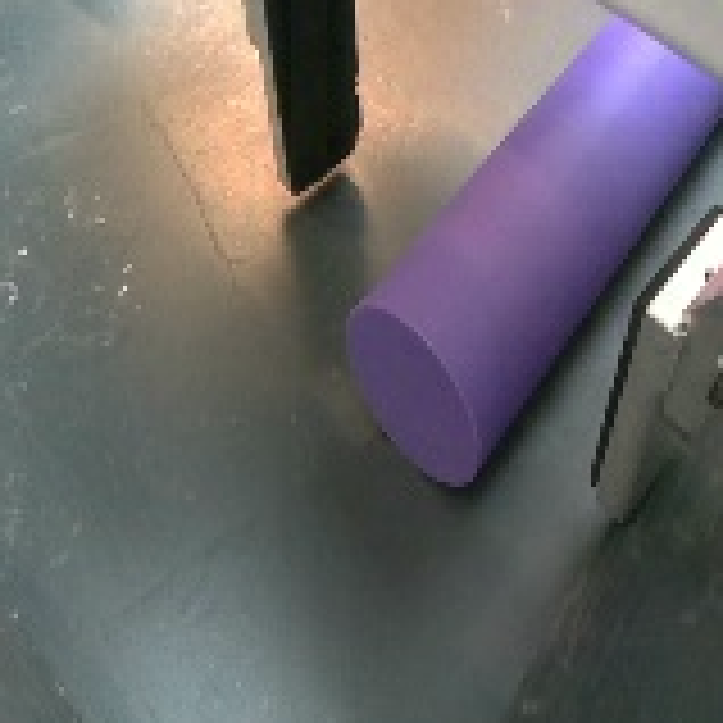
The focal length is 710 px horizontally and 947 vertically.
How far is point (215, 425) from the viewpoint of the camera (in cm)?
14.9

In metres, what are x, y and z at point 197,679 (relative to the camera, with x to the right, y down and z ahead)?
(-0.029, 0.043, 0.127)

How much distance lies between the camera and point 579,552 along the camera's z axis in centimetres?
13.6

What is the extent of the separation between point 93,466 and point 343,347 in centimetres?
5.4

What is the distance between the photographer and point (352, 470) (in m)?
0.144

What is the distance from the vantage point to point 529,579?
13.3cm

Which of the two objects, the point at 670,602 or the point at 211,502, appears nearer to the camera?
the point at 670,602

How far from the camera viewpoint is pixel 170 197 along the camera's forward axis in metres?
0.177

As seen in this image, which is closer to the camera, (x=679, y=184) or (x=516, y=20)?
(x=679, y=184)

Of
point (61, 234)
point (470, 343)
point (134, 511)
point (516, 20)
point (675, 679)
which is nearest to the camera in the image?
point (675, 679)

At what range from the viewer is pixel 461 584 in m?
0.133

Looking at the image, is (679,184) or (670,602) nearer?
(670,602)

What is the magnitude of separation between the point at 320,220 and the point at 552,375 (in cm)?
6.2

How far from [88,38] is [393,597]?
0.145 metres

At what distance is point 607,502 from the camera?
0.121 metres

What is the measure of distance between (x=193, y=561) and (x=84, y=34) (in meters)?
0.124

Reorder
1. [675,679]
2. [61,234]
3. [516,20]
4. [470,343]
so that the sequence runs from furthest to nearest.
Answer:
[516,20]
[61,234]
[470,343]
[675,679]

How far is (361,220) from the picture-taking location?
6.84 inches

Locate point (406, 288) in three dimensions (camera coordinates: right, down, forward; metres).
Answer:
(0.008, -0.009, 0.125)

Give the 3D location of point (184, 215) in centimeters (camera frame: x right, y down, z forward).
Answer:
(-4.2, -2.6, 17.4)

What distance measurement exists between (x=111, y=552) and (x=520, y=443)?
0.271 feet

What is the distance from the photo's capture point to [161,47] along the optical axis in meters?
0.201

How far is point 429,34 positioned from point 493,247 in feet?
0.306
